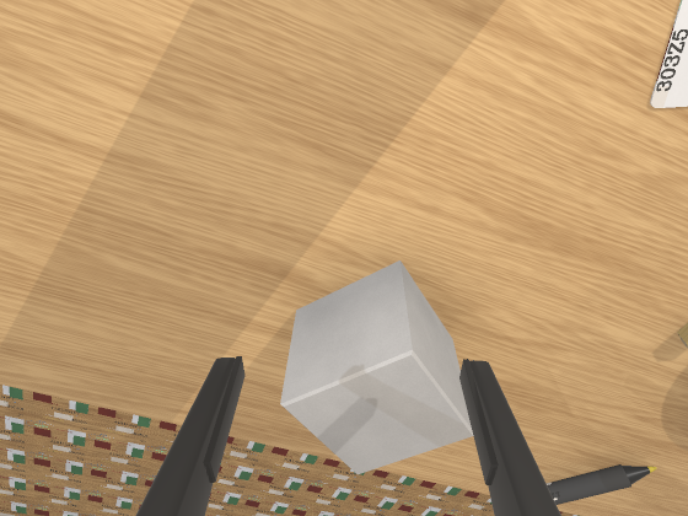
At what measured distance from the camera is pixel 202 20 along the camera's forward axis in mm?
163

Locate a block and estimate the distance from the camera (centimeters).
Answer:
(375, 372), 17.4 centimeters

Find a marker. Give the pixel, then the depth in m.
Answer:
[597, 482], 0.307 m

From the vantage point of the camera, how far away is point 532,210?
0.201 m

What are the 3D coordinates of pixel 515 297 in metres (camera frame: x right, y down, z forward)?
(0.089, 0.021, 0.230)

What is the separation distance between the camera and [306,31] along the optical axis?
6.44 inches

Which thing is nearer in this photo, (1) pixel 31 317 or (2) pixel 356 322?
(2) pixel 356 322

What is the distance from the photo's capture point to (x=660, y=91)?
17.0cm

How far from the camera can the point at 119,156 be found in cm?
19.3

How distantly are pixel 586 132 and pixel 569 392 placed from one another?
16.6 cm

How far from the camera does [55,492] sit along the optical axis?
190.7 cm

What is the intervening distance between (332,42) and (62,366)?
0.238 metres

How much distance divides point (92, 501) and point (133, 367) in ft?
7.105

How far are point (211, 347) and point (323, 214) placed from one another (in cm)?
10.8

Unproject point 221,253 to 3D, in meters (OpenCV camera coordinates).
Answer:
(-0.059, -0.002, 0.219)

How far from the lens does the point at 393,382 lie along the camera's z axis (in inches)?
6.97

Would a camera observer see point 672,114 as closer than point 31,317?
Yes

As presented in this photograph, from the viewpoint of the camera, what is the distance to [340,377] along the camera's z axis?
0.179m

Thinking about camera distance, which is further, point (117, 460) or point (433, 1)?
point (117, 460)
